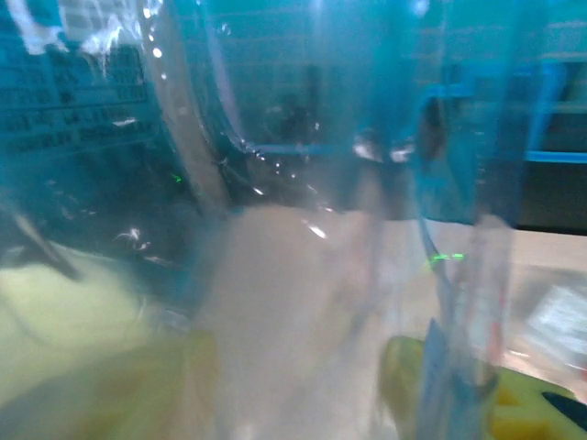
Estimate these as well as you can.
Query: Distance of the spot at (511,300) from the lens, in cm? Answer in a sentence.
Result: The camera is separated from the spot at (511,300) by 53.7 cm.
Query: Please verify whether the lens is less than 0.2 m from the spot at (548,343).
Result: no
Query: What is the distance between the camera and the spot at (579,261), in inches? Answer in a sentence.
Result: Seen from the camera, the spot at (579,261) lies at a depth of 22.6 in.
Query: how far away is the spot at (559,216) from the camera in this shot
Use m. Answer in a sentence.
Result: The z-distance from the camera to the spot at (559,216) is 0.603 m.
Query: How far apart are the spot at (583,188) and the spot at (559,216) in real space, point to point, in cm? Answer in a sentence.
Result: Taking depth into account, the spot at (583,188) and the spot at (559,216) are 6.3 cm apart.
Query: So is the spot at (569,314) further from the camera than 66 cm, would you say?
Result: no
